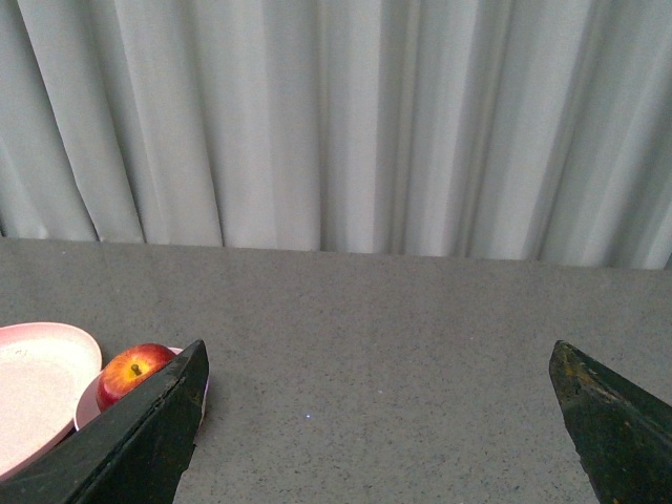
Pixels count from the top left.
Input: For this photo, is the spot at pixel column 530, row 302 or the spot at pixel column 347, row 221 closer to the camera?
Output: The nearer one is the spot at pixel column 530, row 302.
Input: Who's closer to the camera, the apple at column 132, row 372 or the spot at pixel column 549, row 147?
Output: Should be the apple at column 132, row 372.
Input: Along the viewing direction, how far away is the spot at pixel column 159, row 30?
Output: Roughly 0.559 metres.
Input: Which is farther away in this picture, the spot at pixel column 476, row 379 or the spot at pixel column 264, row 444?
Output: The farther one is the spot at pixel column 476, row 379.
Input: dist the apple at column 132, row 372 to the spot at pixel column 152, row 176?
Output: Around 0.402 metres, point to point.
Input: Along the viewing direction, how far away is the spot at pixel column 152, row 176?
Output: Close to 0.672 metres.
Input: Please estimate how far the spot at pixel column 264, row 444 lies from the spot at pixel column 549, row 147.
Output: Best guess: 0.567 metres.
